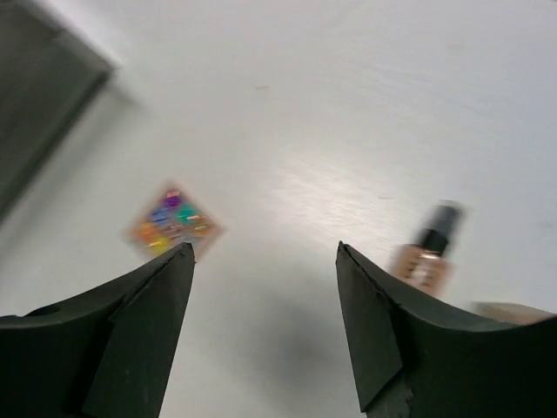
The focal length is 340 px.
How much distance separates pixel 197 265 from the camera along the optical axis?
31.3 cm

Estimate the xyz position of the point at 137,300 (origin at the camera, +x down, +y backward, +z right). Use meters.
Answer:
(0.024, -0.092, -0.039)

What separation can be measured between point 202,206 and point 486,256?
0.805 feet

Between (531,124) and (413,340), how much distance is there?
289 mm

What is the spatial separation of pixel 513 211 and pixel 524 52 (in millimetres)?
135

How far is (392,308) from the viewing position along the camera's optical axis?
0.270 feet

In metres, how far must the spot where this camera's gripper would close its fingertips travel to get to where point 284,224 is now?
0.154

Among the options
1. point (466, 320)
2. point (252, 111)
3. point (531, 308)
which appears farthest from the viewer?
point (252, 111)

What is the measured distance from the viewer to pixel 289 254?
29.8 cm

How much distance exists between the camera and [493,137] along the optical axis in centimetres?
27.8

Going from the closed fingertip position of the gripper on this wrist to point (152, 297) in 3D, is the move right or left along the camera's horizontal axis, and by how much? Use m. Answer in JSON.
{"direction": "left", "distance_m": 0.032}

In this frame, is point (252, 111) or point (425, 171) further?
point (252, 111)

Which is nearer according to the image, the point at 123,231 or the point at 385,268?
the point at 385,268

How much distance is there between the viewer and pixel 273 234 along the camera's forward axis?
11.95 inches

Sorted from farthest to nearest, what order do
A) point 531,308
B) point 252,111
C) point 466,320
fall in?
point 252,111 → point 531,308 → point 466,320

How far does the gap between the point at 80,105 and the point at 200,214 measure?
0.185 meters

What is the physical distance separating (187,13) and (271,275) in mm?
285

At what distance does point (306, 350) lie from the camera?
0.284 metres

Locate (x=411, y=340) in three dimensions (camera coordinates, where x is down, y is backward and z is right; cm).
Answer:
(2.6, -7.0, 2.8)

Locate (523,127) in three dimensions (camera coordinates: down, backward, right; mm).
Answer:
(-71, -275, 200)

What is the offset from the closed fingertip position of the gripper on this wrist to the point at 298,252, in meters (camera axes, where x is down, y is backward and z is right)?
(0.017, -0.148, 0.023)

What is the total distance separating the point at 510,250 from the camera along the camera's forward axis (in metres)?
0.264

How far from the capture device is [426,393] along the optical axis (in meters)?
0.066

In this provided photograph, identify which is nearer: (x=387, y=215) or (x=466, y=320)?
(x=466, y=320)

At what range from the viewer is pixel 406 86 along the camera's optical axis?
0.979 feet

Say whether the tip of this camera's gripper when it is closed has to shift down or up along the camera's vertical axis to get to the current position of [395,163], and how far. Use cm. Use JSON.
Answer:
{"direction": "up", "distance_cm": 6.0}

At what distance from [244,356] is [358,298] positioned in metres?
0.209
